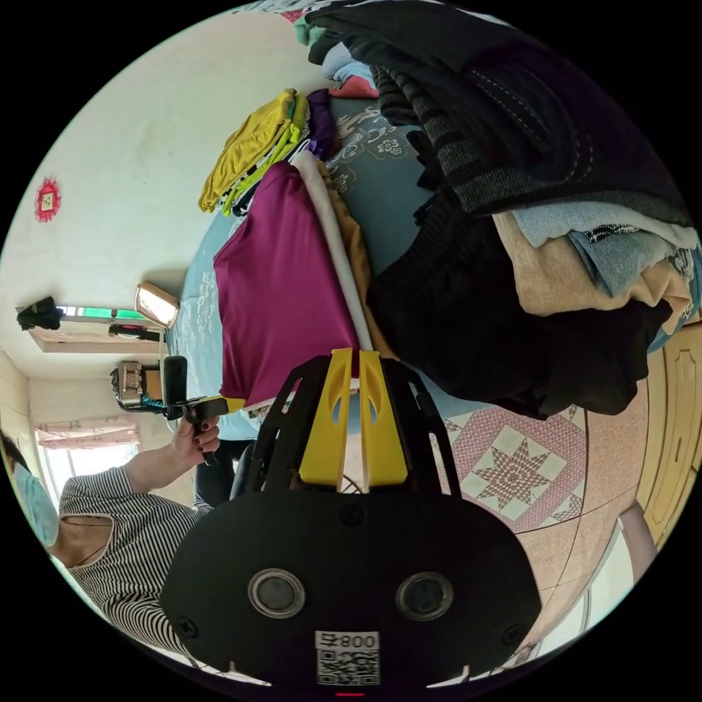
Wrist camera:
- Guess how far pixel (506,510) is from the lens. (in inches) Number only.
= 23.6
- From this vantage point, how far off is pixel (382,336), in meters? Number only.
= 0.227
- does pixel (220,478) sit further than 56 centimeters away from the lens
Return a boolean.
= True
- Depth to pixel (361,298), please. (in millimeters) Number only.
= 244
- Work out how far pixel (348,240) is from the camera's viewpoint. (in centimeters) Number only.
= 27.7
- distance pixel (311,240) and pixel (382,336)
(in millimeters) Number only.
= 163
